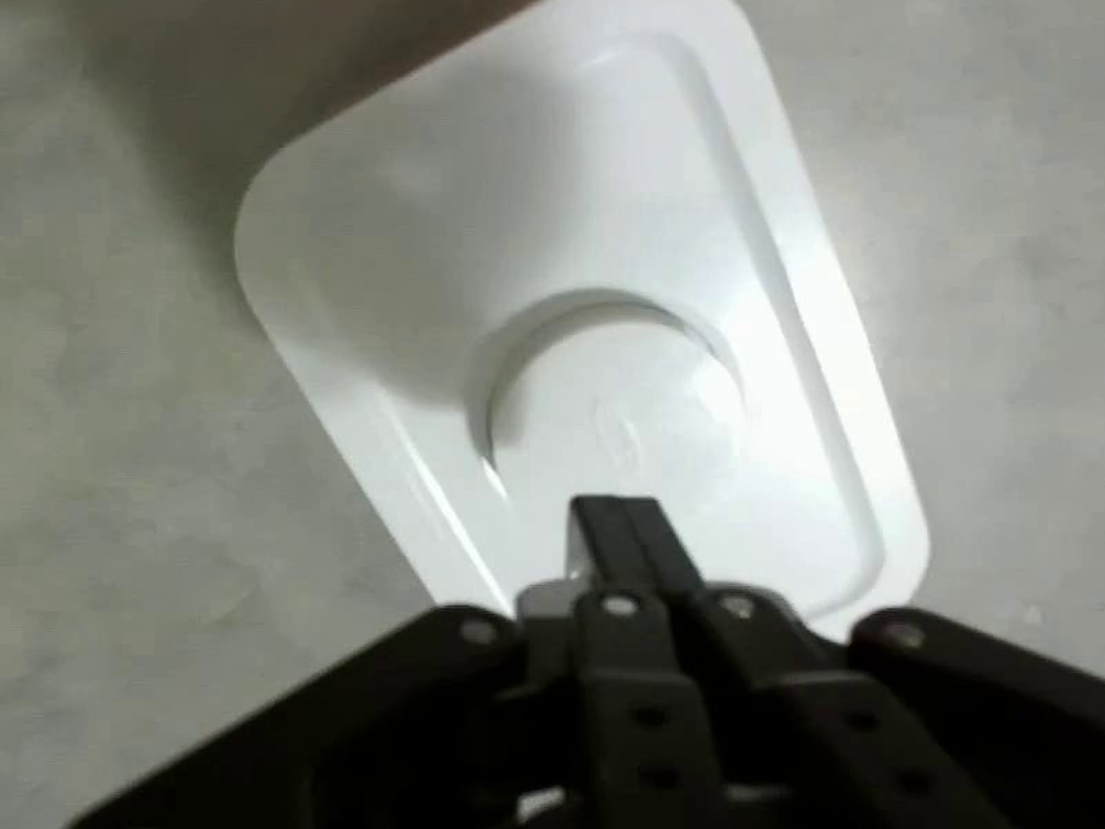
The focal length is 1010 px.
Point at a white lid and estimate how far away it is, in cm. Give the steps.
Pixel: (511, 218)
Edge pixels: (332, 443), (836, 258)
Apparent size = sqrt((836 - 332)^2 + (443 - 258)^2) = 537 px
Actual size: about 11.0 cm
Distance = focal length * actual size / apparent size = 1010 * 11.0 / 537 = 20.7 cm
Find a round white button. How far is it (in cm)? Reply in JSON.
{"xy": [621, 411], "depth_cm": 21.1}
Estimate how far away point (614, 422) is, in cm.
21.3
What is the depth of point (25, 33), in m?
0.332
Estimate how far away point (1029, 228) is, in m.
0.368
